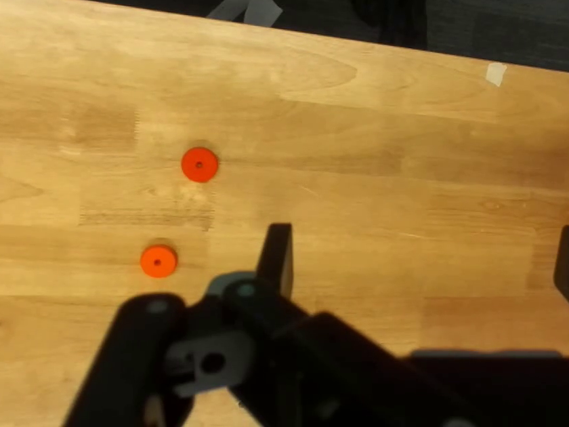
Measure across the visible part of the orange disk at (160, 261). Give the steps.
True size ≈ 3.6 cm
Opposite edges: (140, 261), (176, 261)
Size in the image = 176 - 140 = 36 px
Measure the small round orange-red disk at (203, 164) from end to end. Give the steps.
True size ≈ 3.8 cm
Opposite edges: (181, 164), (218, 164)
Size in the image = 218 - 181 = 37 px
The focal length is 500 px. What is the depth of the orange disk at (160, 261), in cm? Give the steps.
Depth = focal length · true size / size in the image = 500 · 3.6 / 36 = 50.0 cm
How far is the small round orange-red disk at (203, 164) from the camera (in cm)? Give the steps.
Depth = focal length · true size / size in the image = 500 · 3.8 / 37 = 51.4 cm
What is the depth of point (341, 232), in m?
0.58
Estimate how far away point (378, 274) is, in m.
0.61
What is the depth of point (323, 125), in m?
0.55
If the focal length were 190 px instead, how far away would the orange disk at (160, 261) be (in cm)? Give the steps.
Depth = focal length · true size / size in the image = 190 · 3.6 / 36 = 19.0 cm
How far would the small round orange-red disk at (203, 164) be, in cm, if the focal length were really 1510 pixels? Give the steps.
Depth = focal length · true size / size in the image = 1510 · 3.8 / 37 = 155.1 cm
